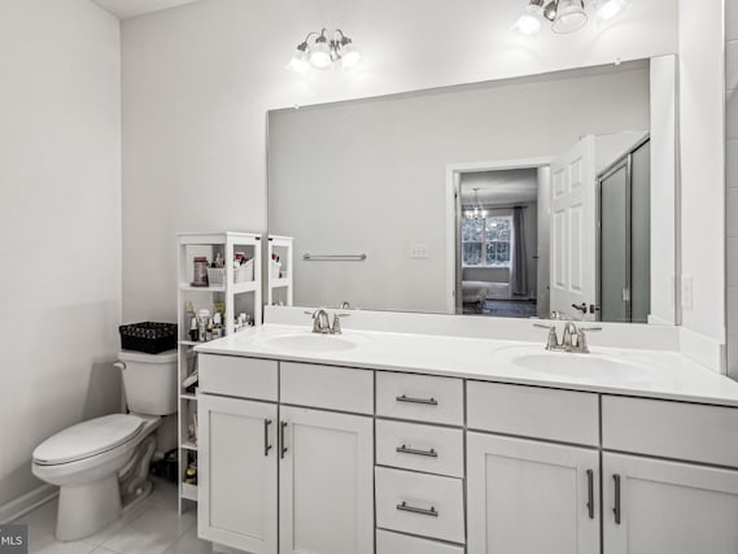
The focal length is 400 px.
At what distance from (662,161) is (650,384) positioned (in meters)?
0.90

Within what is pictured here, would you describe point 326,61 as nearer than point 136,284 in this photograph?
Yes

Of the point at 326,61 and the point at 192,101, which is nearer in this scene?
the point at 326,61

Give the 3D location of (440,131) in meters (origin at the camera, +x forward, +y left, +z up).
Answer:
(1.85, -0.32, 0.66)

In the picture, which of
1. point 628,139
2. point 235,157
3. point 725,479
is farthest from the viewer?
point 235,157

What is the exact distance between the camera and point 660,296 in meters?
1.59

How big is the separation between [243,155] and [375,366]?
1.44m

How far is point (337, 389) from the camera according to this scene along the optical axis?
1426mm

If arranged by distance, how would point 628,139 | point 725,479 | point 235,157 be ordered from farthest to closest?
1. point 235,157
2. point 628,139
3. point 725,479

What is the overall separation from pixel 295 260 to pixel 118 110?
4.91ft

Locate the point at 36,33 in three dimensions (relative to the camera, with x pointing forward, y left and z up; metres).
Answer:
(1.92, 1.65, 1.21)

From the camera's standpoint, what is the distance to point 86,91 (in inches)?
85.7

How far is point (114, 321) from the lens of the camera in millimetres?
2387

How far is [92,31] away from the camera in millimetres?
2209

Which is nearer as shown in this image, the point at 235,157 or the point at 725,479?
the point at 725,479

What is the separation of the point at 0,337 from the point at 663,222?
288 cm

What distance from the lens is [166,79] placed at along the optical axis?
7.52 feet

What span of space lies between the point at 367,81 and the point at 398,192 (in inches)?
22.6

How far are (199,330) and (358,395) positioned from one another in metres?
1.02

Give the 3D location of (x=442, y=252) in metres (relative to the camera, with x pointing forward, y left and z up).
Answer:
(1.84, -0.33, 0.11)

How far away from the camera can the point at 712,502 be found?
110cm

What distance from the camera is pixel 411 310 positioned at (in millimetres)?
1901

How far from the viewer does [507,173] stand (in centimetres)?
175
